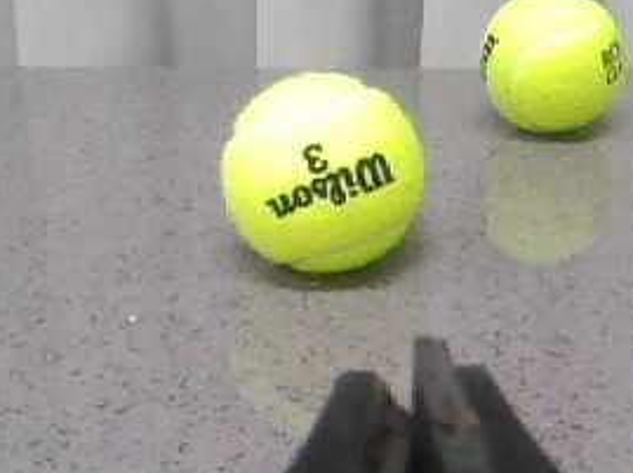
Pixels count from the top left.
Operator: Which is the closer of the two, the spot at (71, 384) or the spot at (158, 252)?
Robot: The spot at (71, 384) is the nearer one.
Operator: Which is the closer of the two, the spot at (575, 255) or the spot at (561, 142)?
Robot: The spot at (575, 255) is the nearer one.
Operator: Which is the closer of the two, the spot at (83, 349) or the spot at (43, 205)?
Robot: The spot at (83, 349) is the nearer one.
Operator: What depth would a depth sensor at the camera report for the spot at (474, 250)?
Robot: It's roughly 42.6 cm from the lens.
